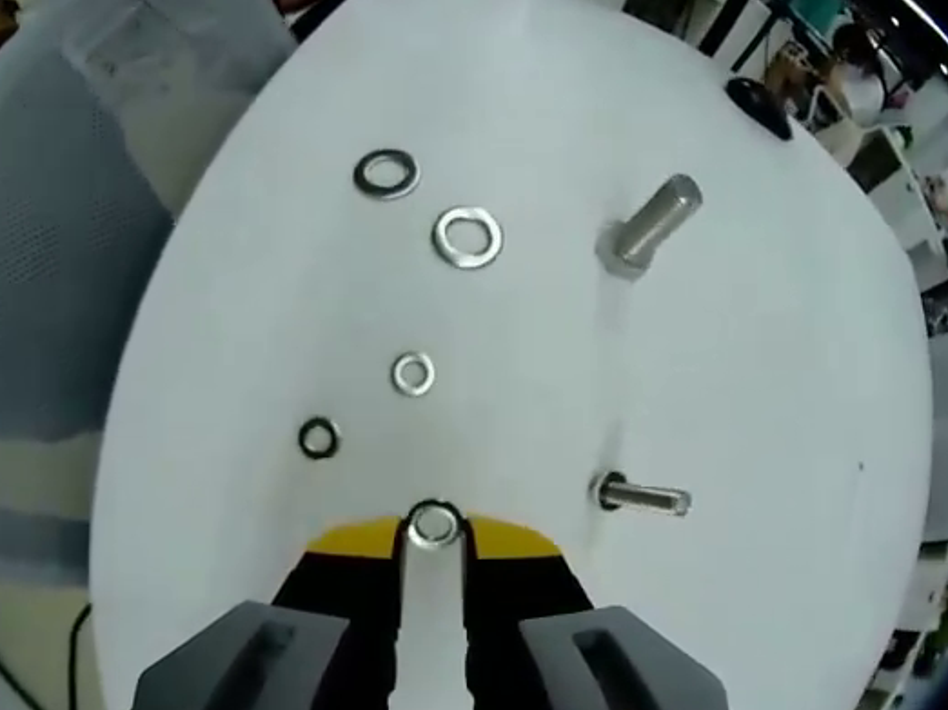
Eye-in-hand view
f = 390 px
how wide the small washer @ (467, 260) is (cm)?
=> Approximately 3.5 centimeters
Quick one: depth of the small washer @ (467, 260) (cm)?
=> Approximately 18.1 centimeters
